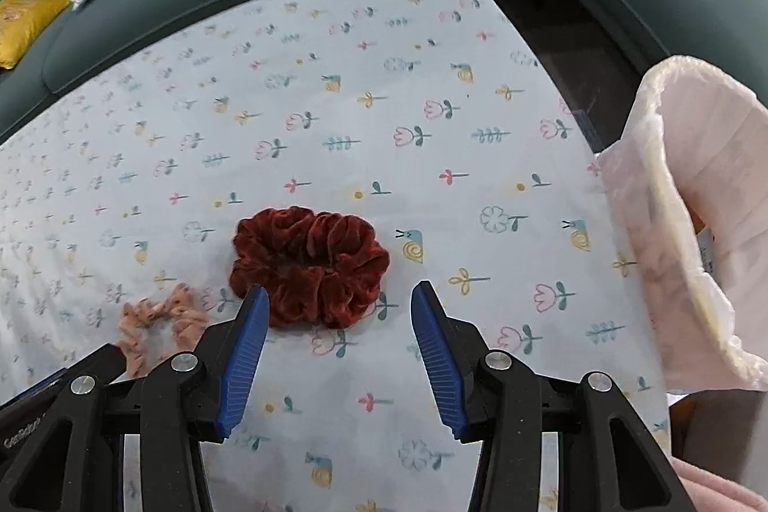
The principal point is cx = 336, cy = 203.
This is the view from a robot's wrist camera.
What is the camera-relative position of the dark red velvet scrunchie, in centimetres, with the axes x forward, y right, z down?
Answer: [17.2, -1.4, 3.4]
